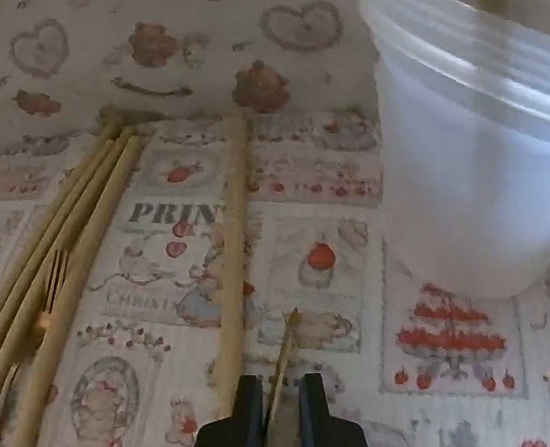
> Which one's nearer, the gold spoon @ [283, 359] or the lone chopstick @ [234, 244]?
the gold spoon
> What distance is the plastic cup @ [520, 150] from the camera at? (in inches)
3.2 inches
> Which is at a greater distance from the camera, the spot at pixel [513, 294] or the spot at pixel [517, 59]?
the spot at pixel [513, 294]
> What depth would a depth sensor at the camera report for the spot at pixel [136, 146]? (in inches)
8.2 inches
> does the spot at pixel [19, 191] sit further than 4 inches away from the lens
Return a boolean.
true
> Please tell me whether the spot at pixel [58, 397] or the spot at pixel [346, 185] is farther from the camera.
the spot at pixel [346, 185]
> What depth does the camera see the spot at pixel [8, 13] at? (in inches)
6.3 inches
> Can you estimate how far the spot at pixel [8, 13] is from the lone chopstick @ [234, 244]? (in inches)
6.6 inches
